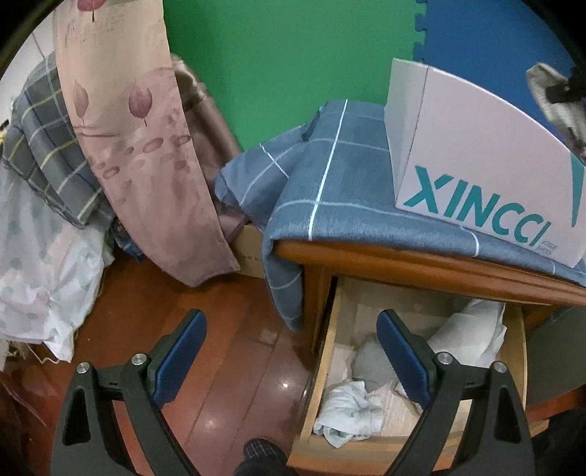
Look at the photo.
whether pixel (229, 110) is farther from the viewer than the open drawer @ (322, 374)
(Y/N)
Y.
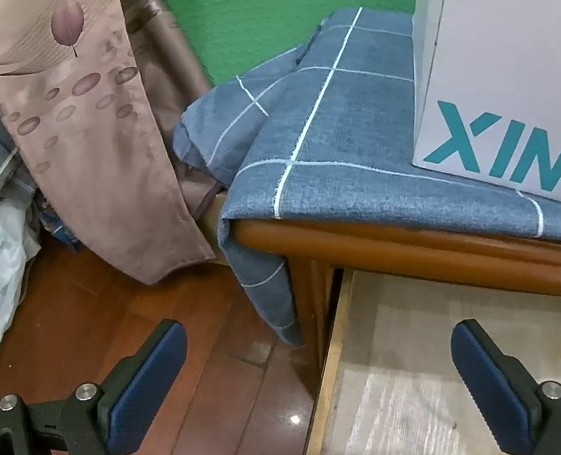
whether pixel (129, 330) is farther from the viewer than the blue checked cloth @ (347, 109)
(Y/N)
Y.
